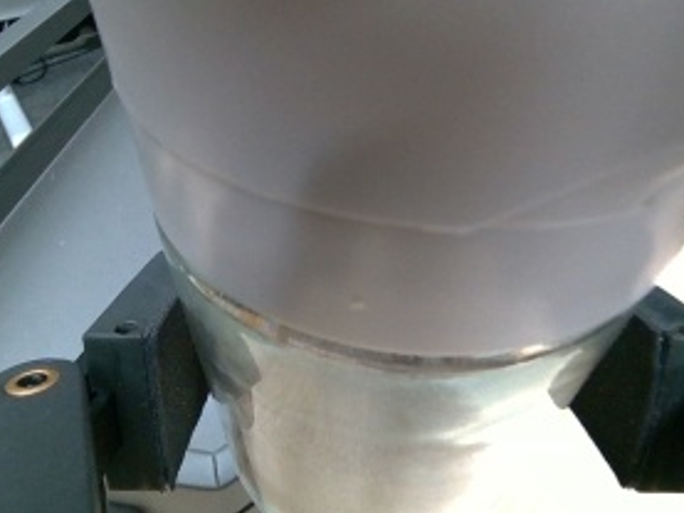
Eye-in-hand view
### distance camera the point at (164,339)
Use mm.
75 millimetres.

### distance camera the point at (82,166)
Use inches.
9.2 inches.

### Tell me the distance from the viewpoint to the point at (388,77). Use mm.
41 millimetres.

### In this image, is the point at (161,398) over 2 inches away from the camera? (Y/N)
Y.

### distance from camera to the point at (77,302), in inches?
7.2 inches.

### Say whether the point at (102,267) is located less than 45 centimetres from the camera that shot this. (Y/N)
Y.

